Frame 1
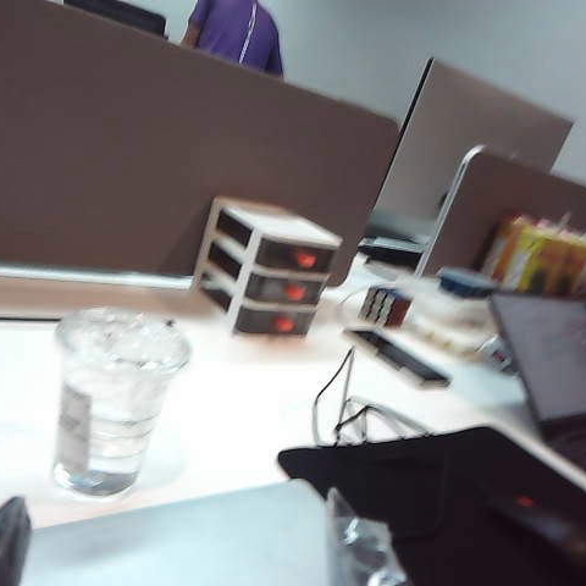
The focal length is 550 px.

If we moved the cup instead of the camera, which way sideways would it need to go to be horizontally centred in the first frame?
Right.
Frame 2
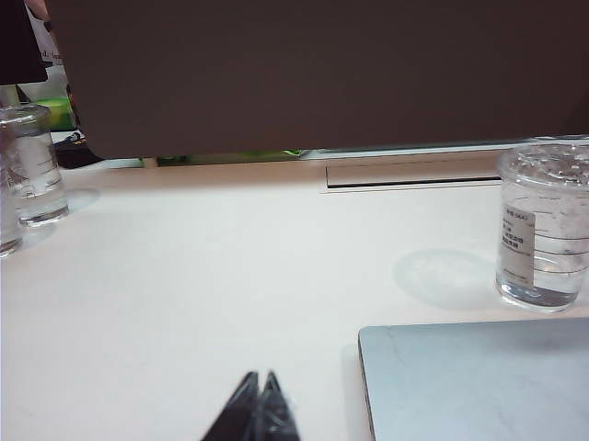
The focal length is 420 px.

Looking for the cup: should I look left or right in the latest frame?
Right.
